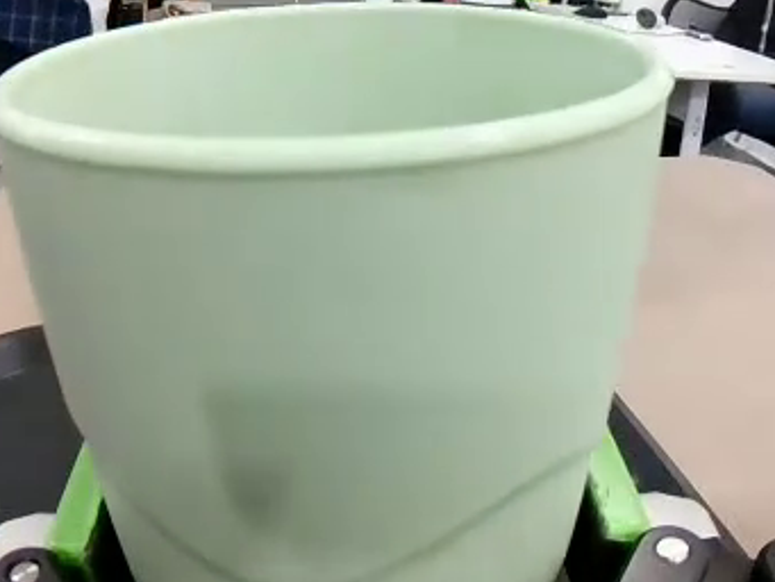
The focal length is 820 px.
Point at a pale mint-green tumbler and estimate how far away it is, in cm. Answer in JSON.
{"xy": [335, 239], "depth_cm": 6.7}
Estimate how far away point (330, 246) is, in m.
0.07
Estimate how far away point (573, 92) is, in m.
0.12
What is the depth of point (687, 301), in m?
0.40
